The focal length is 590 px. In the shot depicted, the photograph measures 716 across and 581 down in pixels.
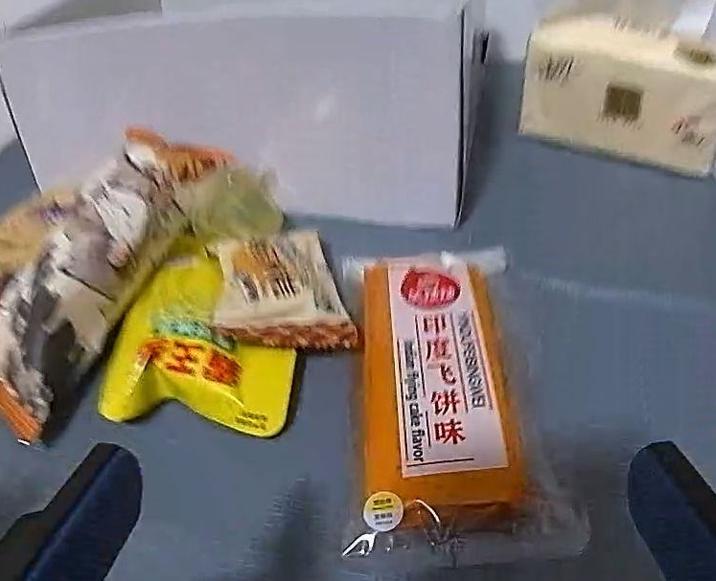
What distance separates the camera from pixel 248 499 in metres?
0.20

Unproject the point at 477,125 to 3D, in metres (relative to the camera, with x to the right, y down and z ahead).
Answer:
(0.083, -0.114, 0.392)

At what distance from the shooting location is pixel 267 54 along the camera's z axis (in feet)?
0.86

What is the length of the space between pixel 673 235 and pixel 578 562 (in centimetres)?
20.1

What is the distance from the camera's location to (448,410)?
0.21 metres

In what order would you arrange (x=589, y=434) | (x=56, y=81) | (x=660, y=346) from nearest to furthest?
(x=589, y=434) < (x=660, y=346) < (x=56, y=81)

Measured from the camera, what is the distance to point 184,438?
224mm

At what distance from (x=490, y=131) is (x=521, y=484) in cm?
26.8

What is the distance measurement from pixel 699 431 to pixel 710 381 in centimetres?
2.9

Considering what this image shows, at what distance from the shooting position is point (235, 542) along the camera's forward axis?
19.1 centimetres

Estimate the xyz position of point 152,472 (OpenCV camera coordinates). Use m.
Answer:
(-0.080, 0.071, 0.212)

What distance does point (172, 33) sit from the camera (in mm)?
264

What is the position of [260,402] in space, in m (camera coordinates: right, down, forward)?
(-0.038, 0.043, 0.221)

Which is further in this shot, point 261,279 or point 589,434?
point 261,279

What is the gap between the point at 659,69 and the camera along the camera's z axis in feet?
0.99

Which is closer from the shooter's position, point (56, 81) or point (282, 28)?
point (282, 28)

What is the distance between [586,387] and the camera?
0.751 ft

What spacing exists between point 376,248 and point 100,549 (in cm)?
22.9

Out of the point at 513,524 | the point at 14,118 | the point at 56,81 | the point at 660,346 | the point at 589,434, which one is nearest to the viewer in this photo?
the point at 513,524

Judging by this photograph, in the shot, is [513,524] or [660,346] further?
[660,346]

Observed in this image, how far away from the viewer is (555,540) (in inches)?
7.19

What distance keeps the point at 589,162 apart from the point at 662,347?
157 mm

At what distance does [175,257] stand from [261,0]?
270 millimetres
